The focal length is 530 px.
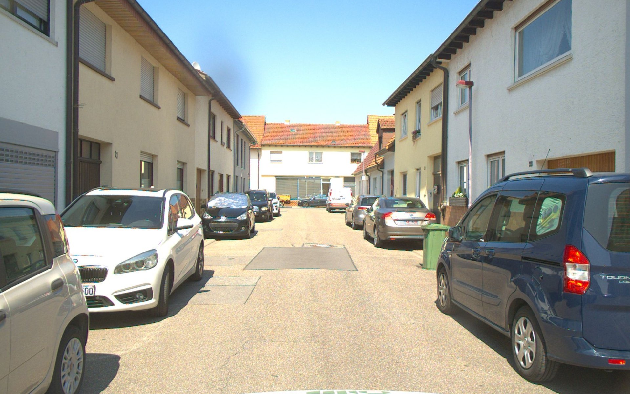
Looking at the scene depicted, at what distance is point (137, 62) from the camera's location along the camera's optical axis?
15.0 m

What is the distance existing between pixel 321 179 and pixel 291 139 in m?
5.55

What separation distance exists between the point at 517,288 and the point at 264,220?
79.2ft

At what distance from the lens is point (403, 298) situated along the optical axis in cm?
784

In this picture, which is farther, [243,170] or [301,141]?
[301,141]

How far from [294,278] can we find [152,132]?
9.14m

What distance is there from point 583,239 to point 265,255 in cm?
944

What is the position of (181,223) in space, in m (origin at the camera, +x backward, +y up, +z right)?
(-7.55, -0.40, -1.97)

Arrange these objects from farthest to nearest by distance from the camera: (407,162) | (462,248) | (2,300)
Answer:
(407,162) > (462,248) > (2,300)

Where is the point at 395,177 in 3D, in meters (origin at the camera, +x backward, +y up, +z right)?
(-28.94, 0.85, 4.09)

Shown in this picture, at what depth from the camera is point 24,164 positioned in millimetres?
8927

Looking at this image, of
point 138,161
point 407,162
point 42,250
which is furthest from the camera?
point 407,162

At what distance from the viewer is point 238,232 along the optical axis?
17567 mm

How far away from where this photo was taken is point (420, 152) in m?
23.0

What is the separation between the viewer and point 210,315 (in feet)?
22.0

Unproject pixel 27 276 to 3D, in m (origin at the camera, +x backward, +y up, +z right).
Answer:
(-3.25, -0.48, -1.79)

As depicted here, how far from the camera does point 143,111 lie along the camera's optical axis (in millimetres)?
15600

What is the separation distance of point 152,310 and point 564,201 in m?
4.76

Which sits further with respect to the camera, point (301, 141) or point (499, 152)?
point (301, 141)

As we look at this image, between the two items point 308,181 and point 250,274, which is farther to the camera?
point 308,181

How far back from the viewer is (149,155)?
55.0ft

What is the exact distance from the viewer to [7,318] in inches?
113

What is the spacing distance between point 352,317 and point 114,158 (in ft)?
29.6
